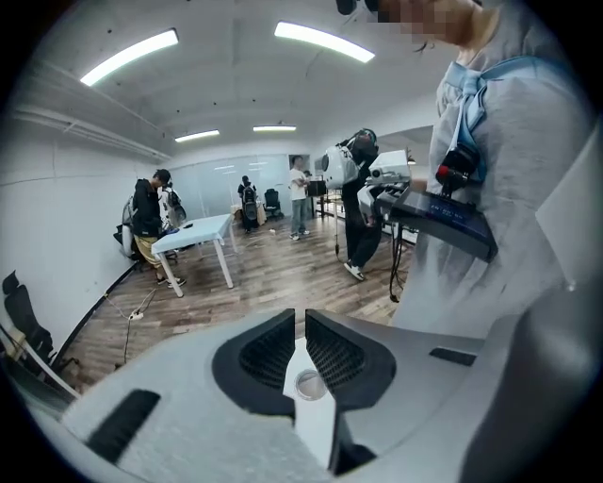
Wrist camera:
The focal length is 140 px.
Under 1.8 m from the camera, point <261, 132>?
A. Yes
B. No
B.
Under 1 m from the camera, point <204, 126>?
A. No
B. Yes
A.
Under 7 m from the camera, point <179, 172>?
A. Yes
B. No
A.
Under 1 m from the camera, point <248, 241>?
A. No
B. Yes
A.
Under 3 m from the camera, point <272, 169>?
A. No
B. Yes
A.
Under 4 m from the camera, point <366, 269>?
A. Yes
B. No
A.
